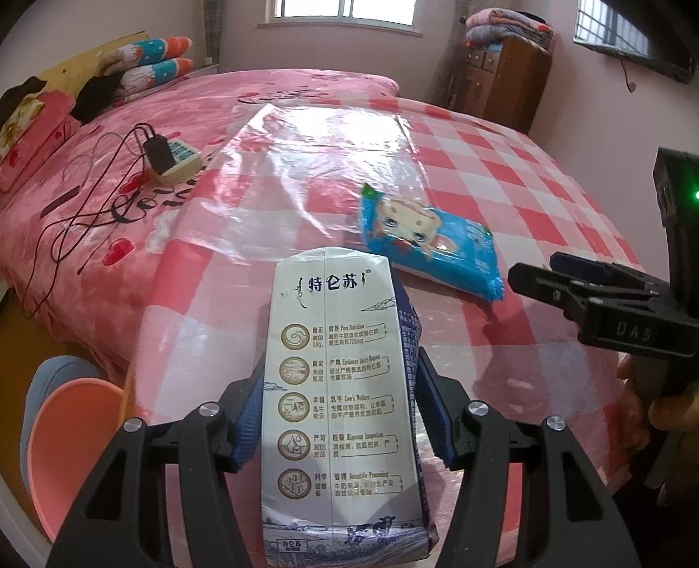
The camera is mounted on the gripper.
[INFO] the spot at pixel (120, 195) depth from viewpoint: 397 mm
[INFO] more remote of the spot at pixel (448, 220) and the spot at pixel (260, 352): The spot at pixel (448, 220)
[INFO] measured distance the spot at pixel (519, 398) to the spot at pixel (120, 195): 664 mm
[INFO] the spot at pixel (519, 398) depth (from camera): 132 mm
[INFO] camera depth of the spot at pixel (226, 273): 166 mm
